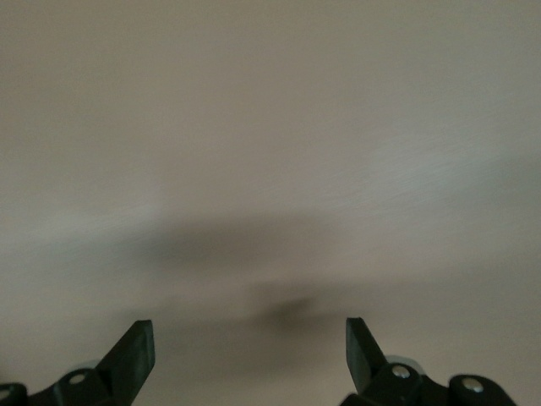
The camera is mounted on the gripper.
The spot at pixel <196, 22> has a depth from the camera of 21.3 cm.
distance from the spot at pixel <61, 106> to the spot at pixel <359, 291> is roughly 23.2 cm
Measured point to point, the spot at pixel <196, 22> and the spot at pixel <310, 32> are 7.5 cm apart.
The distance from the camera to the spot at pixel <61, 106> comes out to 22.1 cm.
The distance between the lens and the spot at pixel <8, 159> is 22.4 cm.
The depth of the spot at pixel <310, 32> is 20.7 cm.
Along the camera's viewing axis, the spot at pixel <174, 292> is 21.1 cm out.
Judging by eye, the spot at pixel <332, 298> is 20.2 cm from the camera.
